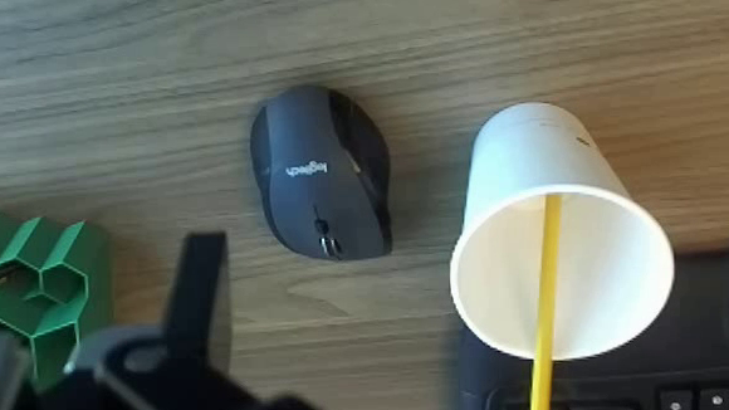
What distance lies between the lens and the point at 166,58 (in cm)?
47.3

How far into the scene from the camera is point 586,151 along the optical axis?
425 mm

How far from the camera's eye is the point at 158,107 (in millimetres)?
488

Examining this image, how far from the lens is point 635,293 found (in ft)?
1.33

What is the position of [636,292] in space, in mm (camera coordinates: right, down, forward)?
(116, 37, 403)

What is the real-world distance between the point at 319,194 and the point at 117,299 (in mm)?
174

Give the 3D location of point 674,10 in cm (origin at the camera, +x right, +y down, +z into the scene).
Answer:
(14.6, -9.2, 44.1)

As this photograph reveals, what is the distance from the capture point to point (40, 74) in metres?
0.48

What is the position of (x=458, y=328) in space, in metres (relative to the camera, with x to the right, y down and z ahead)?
(0.054, 0.072, 0.548)

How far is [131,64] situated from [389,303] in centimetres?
20.0

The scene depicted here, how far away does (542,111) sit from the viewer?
46.6cm

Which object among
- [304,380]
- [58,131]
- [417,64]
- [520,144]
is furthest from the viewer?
[304,380]

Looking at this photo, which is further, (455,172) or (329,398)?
(329,398)

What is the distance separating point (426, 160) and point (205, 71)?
126 millimetres

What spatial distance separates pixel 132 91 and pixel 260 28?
0.262 ft

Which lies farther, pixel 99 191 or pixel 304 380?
pixel 304 380

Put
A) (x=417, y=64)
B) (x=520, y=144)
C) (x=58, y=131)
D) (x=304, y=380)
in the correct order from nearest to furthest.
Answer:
(x=520, y=144) → (x=417, y=64) → (x=58, y=131) → (x=304, y=380)

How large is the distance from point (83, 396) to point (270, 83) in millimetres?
373

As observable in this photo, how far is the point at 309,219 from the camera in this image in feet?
1.53

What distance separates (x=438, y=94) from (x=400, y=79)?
21 millimetres

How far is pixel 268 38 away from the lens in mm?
464

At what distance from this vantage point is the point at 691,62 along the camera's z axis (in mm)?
451

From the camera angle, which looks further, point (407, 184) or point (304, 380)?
point (304, 380)
